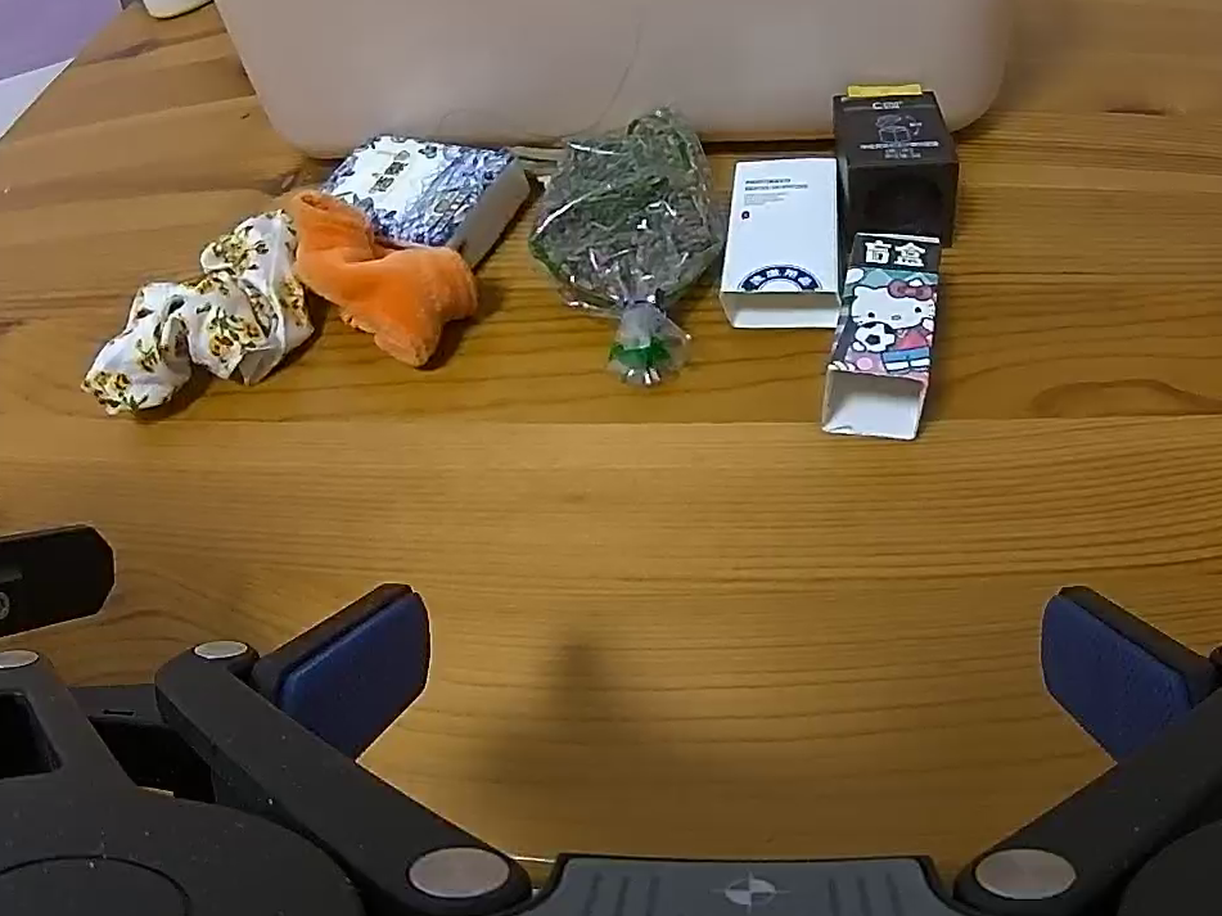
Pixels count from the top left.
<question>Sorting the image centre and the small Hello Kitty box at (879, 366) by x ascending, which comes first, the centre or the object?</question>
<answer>the centre</answer>
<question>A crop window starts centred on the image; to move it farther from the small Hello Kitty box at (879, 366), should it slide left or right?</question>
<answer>left</answer>
